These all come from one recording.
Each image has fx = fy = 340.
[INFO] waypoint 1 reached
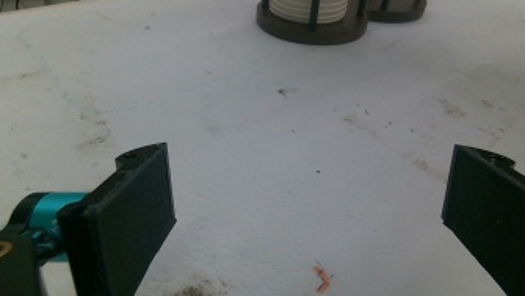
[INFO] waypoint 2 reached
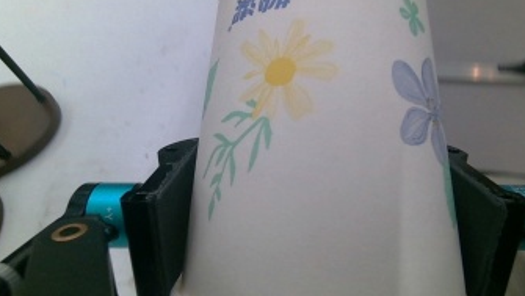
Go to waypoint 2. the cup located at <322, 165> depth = 6.2 centimetres.
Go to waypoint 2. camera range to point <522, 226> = 6.6 centimetres.
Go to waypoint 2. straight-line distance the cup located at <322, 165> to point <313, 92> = 1.4 centimetres.
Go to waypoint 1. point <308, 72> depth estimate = 25.9 centimetres.
